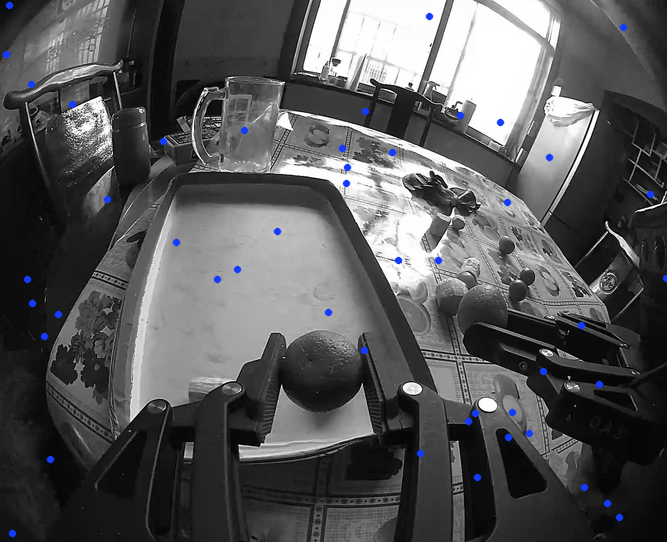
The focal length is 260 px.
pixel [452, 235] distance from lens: 38.0 cm
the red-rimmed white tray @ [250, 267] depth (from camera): 23.1 cm
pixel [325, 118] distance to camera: 51.7 cm
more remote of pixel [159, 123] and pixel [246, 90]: pixel [159, 123]
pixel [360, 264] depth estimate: 25.4 cm
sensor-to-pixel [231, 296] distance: 20.4 cm
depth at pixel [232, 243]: 24.7 cm
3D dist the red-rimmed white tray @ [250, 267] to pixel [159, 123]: 181.6 cm
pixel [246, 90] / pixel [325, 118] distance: 31.4 cm
